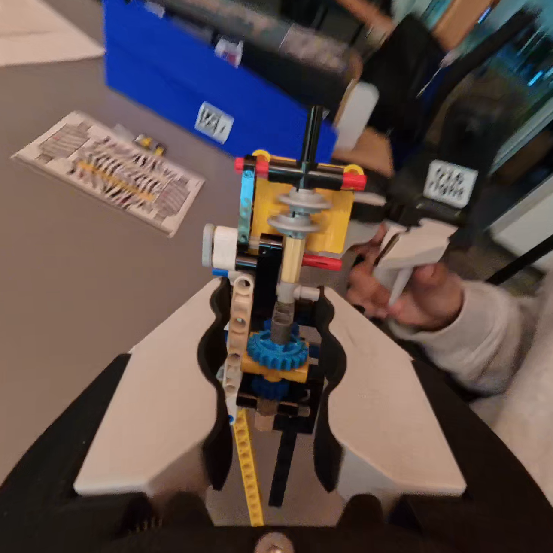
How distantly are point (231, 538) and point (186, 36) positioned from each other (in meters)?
0.45

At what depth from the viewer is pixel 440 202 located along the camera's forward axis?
0.32 m

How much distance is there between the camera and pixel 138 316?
275 mm

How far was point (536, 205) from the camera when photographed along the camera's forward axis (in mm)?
2759

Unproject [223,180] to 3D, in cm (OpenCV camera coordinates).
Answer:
(-6.4, -11.3, 44.6)

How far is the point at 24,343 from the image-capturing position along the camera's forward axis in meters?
0.23

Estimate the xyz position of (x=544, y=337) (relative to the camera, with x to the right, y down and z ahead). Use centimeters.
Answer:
(24.2, 5.8, 30.5)

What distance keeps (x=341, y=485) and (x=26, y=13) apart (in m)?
0.62

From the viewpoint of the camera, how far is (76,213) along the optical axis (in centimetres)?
31.1

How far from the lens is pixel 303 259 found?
0.13 meters

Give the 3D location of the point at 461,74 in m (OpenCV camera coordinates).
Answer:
(0.950, -1.009, 1.907)

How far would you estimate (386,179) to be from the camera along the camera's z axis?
0.52m

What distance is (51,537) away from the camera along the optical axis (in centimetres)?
5.1

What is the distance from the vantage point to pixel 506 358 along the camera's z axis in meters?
0.34
